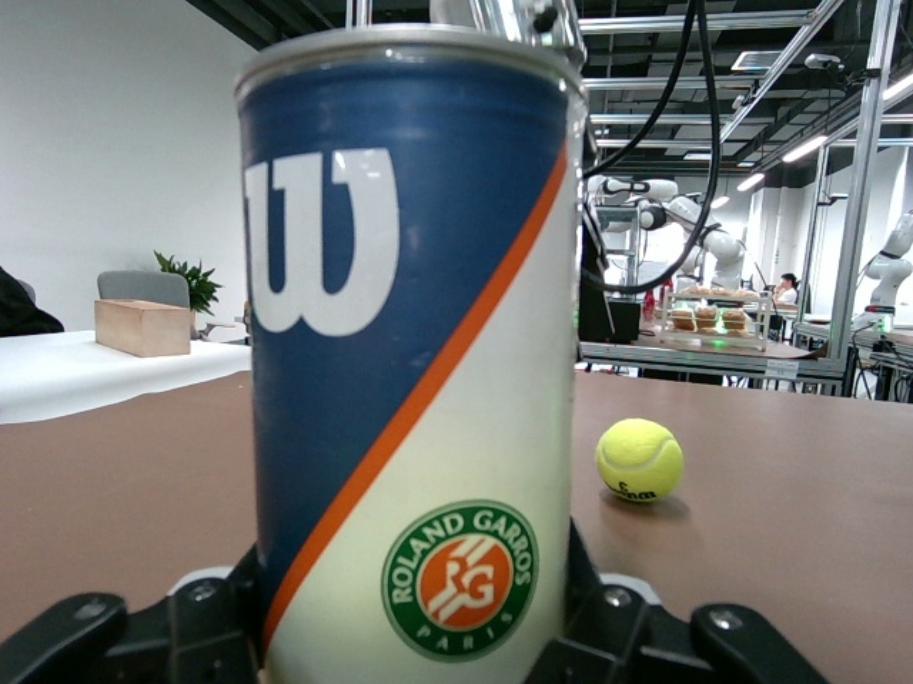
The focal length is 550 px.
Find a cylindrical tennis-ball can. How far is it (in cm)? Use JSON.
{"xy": [410, 153], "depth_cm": 8.5}
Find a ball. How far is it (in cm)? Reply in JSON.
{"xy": [638, 455], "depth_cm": 43.2}
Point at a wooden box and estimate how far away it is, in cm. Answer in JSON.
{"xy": [134, 327], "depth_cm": 105.6}
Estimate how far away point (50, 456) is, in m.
0.47
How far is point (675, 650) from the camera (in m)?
0.10
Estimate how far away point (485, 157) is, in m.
0.09
